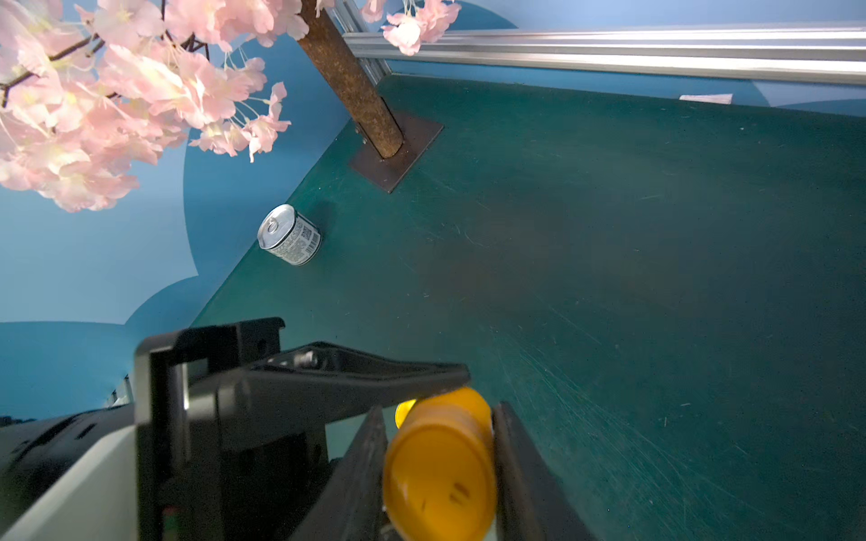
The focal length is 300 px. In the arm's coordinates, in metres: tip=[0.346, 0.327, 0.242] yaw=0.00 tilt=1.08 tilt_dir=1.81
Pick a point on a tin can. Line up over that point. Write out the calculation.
Tin can: at (290, 237)
Spot straight below the gripper: (436, 426)
Gap right in the picture ≈ -0.321 m
Gap up in the picture ≈ 0.262 m
Picture right, in the arm's axes = (cos(yaw), sin(yaw)) = (cos(0.00), sin(0.00)) = (1.000, 0.000)
Picture up, in the arm's axes = (-sin(yaw), cos(yaw)) = (0.000, 1.000)
Move = gap right × picture right + gap up × picture up = -0.321 × (1.000, 0.000) + 0.262 × (0.000, 1.000) = (-0.321, 0.262) m
Goal = tip + move = (0.346, 0.327) + (-0.321, 0.262) = (0.025, 0.589) m
Distance to move = √((-0.321)² + 0.262²) = 0.414 m
Already lined up (within 0.02 m)? 0.414 ≥ 0.02, so no
